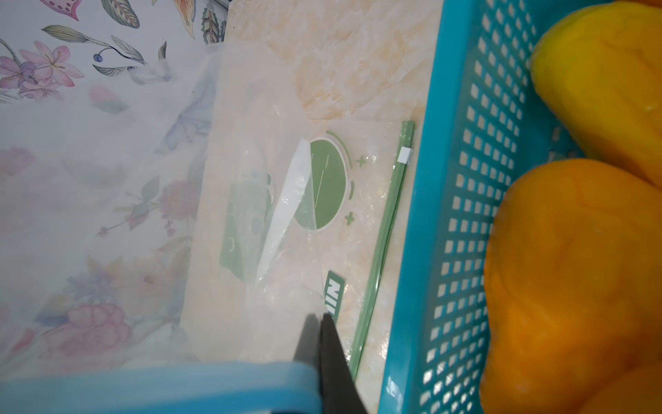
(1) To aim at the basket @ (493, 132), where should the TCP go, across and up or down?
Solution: Shift it 0.097 m right and 0.060 m up.
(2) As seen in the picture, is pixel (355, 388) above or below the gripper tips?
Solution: In the picture, pixel (355, 388) is below the gripper tips.
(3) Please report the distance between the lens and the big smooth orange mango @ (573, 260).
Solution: Roughly 0.103 m from the viewpoint.
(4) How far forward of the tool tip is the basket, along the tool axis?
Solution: 0.073 m in the pointing direction.
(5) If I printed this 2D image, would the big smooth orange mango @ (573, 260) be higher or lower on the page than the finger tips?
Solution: In the 2D image, the big smooth orange mango @ (573, 260) appears higher than the finger tips.
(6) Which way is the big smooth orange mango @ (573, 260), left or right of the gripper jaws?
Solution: Right.
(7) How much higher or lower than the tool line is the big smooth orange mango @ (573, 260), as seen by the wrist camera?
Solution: Move 0.019 m up.
